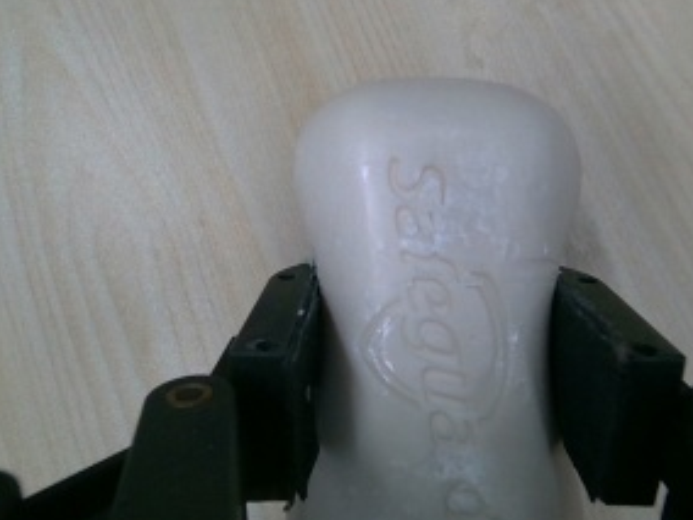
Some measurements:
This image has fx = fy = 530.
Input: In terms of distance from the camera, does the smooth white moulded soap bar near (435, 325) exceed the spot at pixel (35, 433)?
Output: No
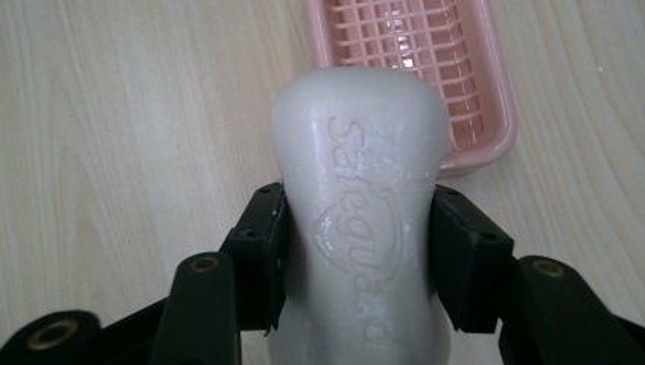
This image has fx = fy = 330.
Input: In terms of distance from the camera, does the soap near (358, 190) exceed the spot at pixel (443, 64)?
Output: No
